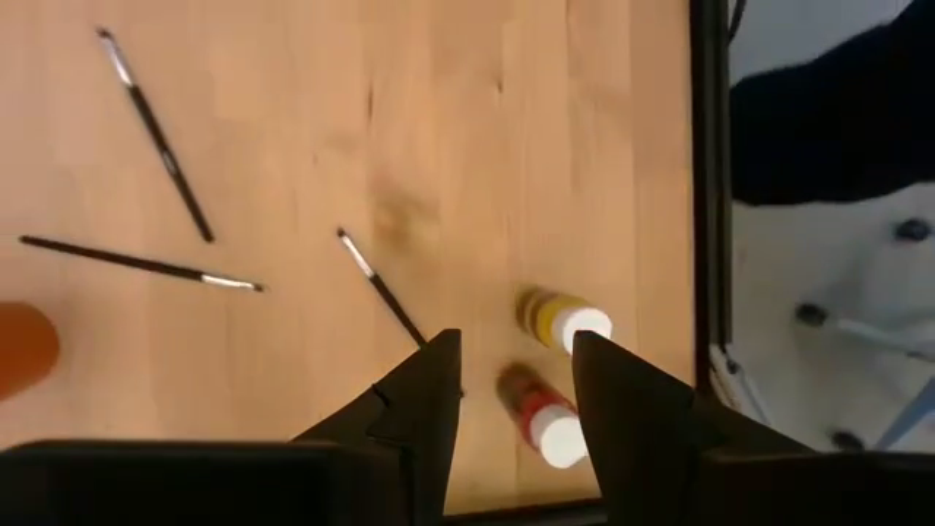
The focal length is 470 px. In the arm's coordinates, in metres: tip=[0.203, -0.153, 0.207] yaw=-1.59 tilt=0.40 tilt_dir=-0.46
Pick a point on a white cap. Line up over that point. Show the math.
White cap: pixel (557, 433)
Where the gripper would land: (432, 298)
Gap right in the image: about 0.054 m
Gap up in the image: about -0.064 m
Image right, in the arm's axes = (cos(yaw), sin(yaw)) = (cos(-1.59), sin(-1.59)) = (-0.019, -1.000)
Image up, in the arm's axes = (-sin(yaw), cos(yaw)) = (1.000, -0.019)
Move = gap right * image right + gap up * image up = 0.054 * (-0.019, -1.000) + (-0.064) * (1.000, -0.019) = (-0.065, -0.053) m
New position = tip + move = (0.203, -0.153) + (-0.065, -0.053) = (0.138, -0.206) m
Distance to move = sqrt((-0.065)^2 + (-0.053)^2) = 0.084 m
Lined up before moving (within 0.02 m)? 0.084 >= 0.02, so no
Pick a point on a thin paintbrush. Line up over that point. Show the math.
Thin paintbrush: pixel (132, 262)
Where the gripper would land: (432, 298)
Gap right in the image: about -0.188 m
Gap up in the image: about 0.025 m
Image right, in the arm's axes = (cos(yaw), sin(yaw)) = (cos(-1.59), sin(-1.59)) = (-0.019, -1.000)
Image up, in the arm's axes = (-sin(yaw), cos(yaw)) = (1.000, -0.019)
Move = gap right * image right + gap up * image up = -0.188 * (-0.019, -1.000) + 0.025 * (1.000, -0.019) = (0.029, 0.188) m
New position = tip + move = (0.203, -0.153) + (0.029, 0.188) = (0.232, 0.035) m
Distance to move = sqrt(0.029^2 + 0.188^2) = 0.190 m
Lined up before moving (within 0.02 m)? 0.190 >= 0.02, so no
